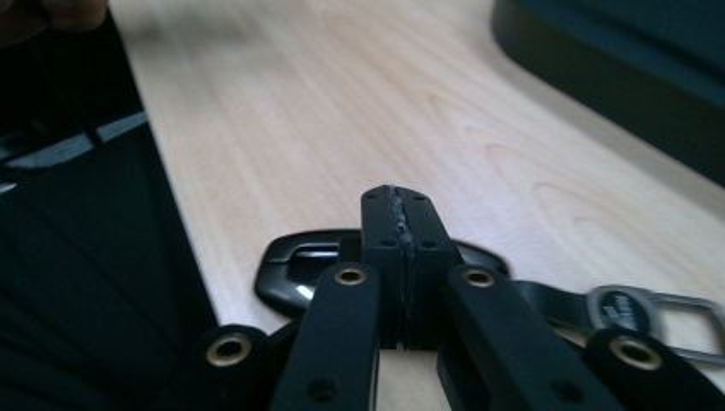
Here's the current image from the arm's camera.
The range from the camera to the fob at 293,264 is 4.8 inches.
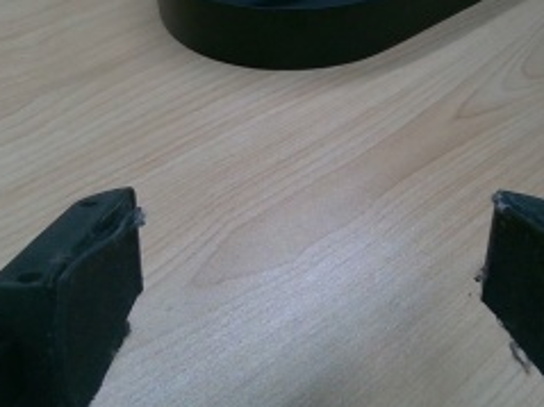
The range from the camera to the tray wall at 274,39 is 8.7 inches.
